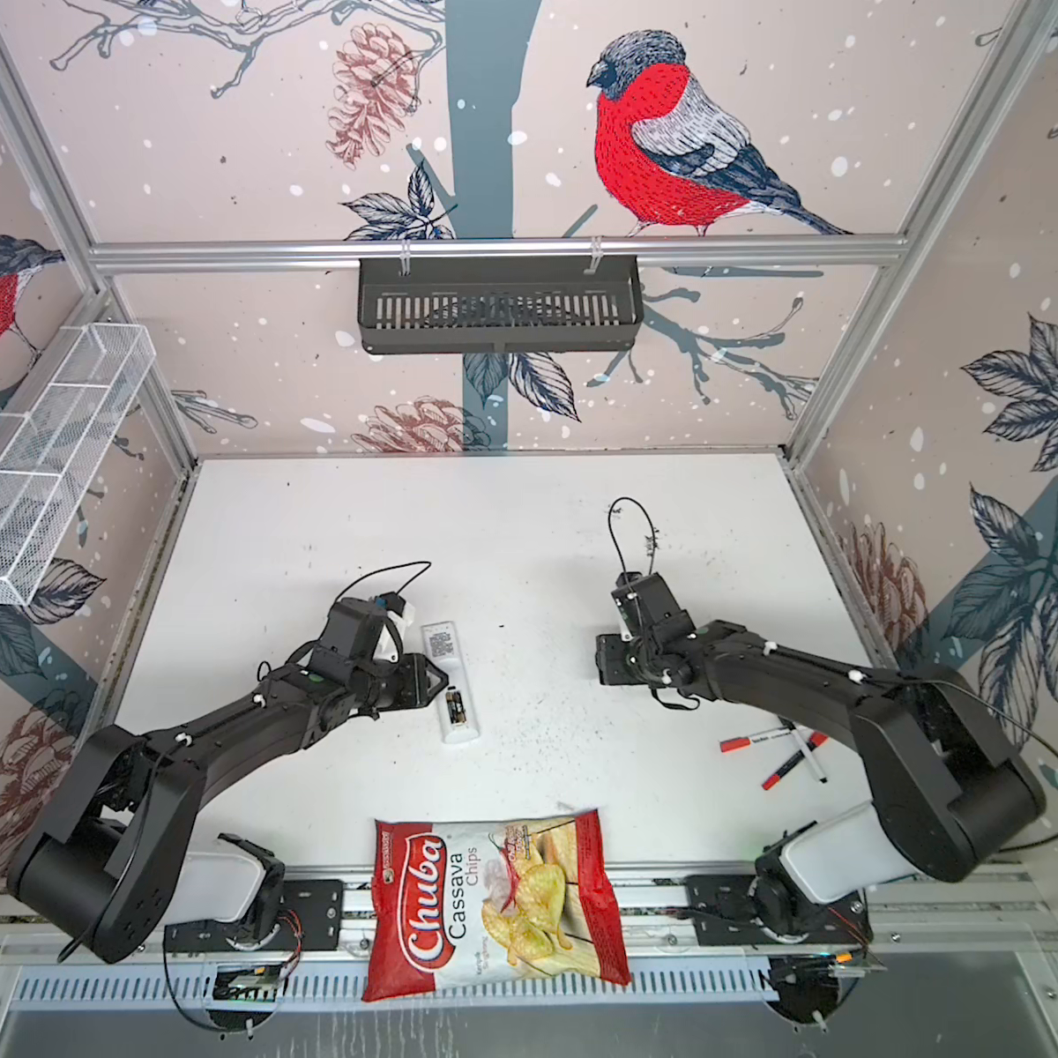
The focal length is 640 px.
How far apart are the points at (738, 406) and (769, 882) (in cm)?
82.4
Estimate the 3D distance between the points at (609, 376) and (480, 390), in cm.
23.9
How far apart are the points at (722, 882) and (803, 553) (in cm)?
56.8
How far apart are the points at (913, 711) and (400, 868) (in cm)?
55.5
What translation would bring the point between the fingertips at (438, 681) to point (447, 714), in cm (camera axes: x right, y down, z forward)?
1.2, 4.7, 0.3
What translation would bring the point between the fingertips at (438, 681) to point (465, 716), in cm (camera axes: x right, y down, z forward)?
3.7, 5.0, 0.4
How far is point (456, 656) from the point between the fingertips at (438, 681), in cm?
8.0
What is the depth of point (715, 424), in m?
1.230
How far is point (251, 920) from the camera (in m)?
0.658
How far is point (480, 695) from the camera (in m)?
0.929
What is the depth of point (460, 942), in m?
0.687
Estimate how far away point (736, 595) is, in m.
1.040
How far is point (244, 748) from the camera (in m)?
0.541
